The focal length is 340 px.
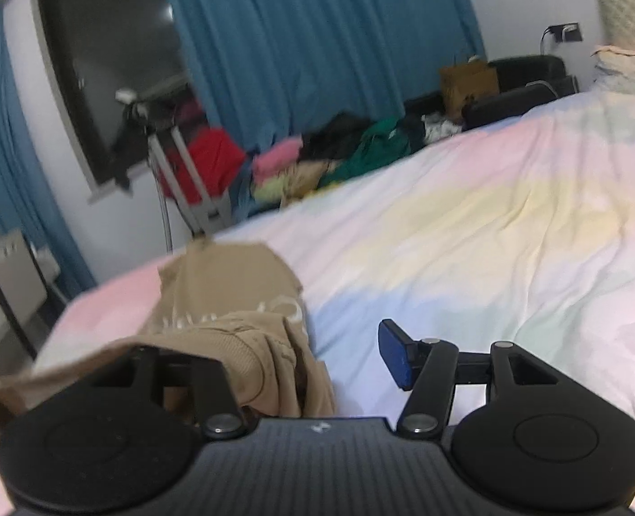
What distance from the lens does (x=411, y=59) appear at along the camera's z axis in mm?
1490

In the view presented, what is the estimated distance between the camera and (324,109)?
158.0 centimetres

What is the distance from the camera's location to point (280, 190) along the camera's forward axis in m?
1.350

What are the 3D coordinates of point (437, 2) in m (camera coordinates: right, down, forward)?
(0.653, -1.391, 1.351)

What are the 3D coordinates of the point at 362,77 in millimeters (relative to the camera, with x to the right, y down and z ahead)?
(227, -910, 1511)

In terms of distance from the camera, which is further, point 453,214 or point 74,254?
point 74,254

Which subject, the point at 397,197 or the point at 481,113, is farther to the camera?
the point at 481,113

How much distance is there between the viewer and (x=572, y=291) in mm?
242

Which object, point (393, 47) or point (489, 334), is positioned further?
point (393, 47)

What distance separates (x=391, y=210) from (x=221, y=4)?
147.6 centimetres

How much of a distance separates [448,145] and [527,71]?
3.406 ft

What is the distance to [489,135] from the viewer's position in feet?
2.061

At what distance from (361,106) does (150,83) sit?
3.814ft

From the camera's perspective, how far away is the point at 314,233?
21.52 inches

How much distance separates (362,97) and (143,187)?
4.091 ft

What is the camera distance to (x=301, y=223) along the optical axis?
1.969 feet

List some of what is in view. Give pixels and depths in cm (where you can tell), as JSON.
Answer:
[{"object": "bed", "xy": [498, 237], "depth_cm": 35.9}, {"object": "sweatshirt", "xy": [227, 283]}, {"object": "pillow", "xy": [633, 71]}]

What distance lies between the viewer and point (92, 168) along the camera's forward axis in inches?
61.24
